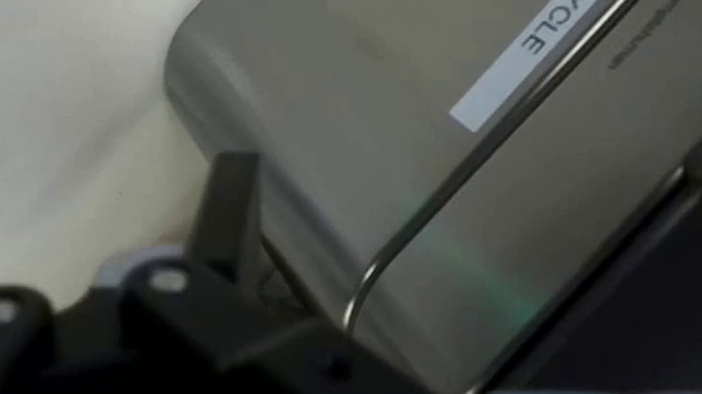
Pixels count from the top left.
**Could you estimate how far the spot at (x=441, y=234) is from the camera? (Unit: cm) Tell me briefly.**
The distance between the lens and the spot at (x=441, y=234) is 25.4 centimetres.

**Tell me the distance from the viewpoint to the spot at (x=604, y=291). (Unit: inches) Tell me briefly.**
In this image, the depth of the spot at (x=604, y=291) is roughly 8.8 inches.

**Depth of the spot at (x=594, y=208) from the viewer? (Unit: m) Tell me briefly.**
Looking through the camera, the spot at (x=594, y=208) is about 0.230 metres away.

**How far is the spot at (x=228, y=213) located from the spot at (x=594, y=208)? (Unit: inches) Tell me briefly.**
The Euclidean distance from the spot at (x=228, y=213) to the spot at (x=594, y=208) measures 4.8 inches.

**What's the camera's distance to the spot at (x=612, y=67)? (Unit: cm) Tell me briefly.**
The distance between the lens and the spot at (x=612, y=67) is 24.5 centimetres.

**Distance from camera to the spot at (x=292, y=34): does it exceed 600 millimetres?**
no

